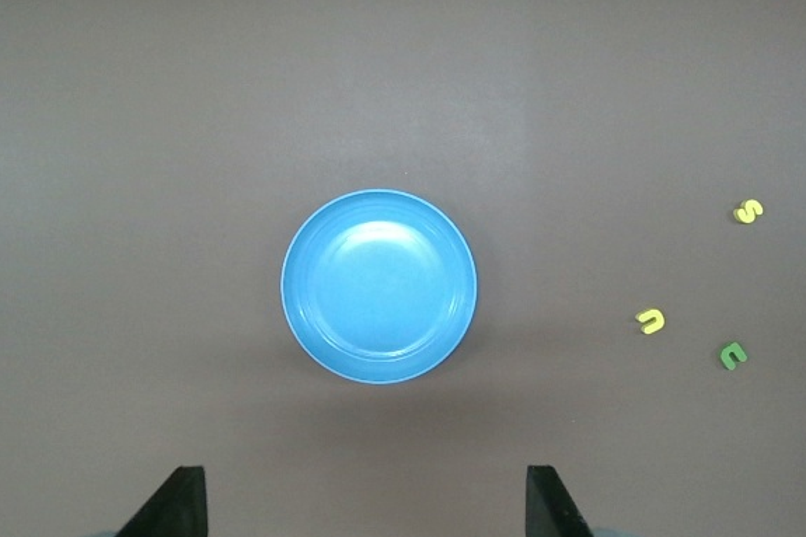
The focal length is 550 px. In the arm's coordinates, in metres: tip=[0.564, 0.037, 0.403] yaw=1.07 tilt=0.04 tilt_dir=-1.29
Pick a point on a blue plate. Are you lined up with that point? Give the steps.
Blue plate: pixel (377, 288)
Spot straight below the gripper: (403, 287)
Offset right in the picture ≈ -0.027 m
Offset up in the picture ≈ 0.000 m
Picture right, in the arm's axes = (cos(yaw), sin(yaw)) = (cos(1.07), sin(1.07)) = (0.480, 0.877)
Picture up, in the arm's axes = (-sin(yaw), cos(yaw)) = (-0.877, 0.480)
Move = offset right * picture right + offset up * picture up = -0.027 * (0.480, 0.877) + 0.000 * (-0.877, 0.480) = (-0.013, -0.024) m
Goal = tip + move = (0.564, 0.037) + (-0.013, -0.024) = (0.551, 0.013) m
Distance to move = sqrt((-0.013)^2 + (-0.024)^2) = 0.027 m
Lined up (within 0.02 m)? 0.027 >= 0.02, so no
